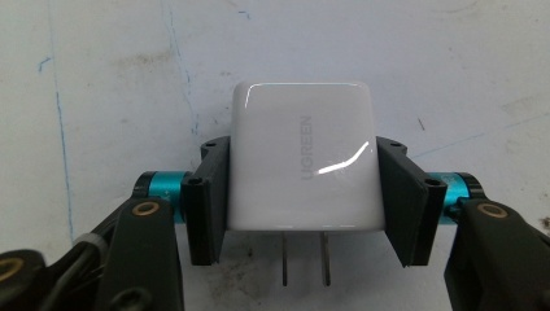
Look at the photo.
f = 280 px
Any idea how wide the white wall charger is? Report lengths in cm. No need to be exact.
4
